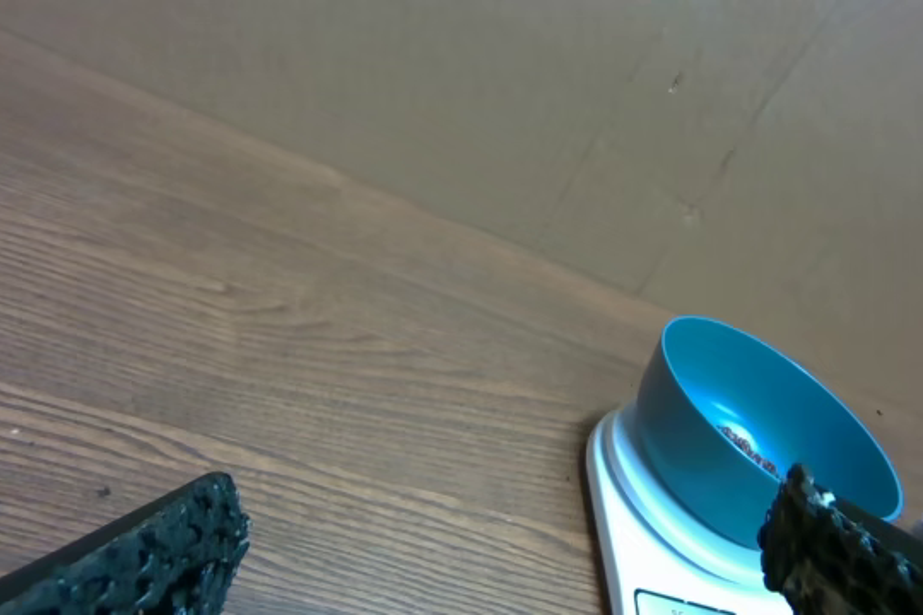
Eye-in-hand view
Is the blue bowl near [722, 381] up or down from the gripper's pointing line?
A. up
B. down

B

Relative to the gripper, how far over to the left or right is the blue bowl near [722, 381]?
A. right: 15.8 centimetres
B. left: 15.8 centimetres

A

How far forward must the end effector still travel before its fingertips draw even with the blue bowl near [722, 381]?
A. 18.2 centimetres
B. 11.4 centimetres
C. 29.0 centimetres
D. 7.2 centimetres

C

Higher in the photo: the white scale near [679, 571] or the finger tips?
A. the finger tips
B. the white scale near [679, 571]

A

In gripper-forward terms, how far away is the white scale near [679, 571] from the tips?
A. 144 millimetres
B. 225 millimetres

A

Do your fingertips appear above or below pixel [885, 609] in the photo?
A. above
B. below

A

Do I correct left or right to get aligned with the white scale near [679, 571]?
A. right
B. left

A

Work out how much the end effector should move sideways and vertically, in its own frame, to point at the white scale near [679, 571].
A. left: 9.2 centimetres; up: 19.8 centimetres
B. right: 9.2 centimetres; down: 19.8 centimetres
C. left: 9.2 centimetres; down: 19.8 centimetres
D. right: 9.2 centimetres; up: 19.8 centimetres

B

